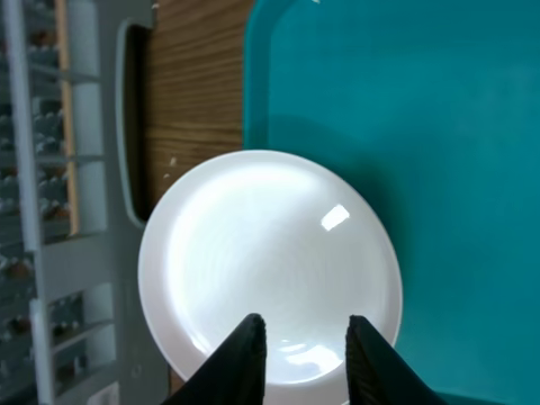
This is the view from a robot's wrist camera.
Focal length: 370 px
The gripper's remaining advance to be level with the rack at 37,169 is 12.6 centimeters.
From the lens, the teal tray at 509,169 is about 23.0 centimeters away.
The lateral offset of the teal tray at 509,169 from the gripper fingertips is 12.9 centimeters to the right.
Horizontally, the rack at 37,169 is offset from the gripper to the left.
